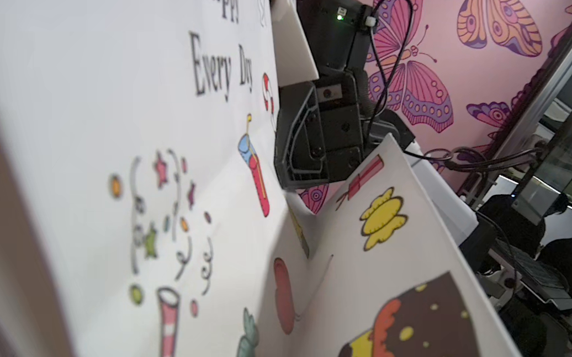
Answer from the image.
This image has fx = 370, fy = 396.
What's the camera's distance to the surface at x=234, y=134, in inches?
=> Approx. 4.8 in
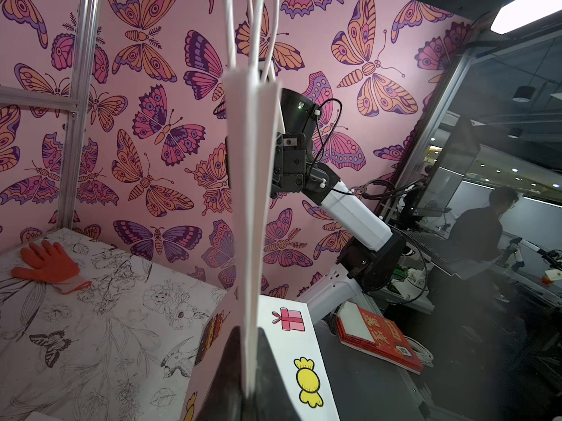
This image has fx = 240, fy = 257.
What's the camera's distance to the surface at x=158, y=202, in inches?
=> Approx. 29.5 in
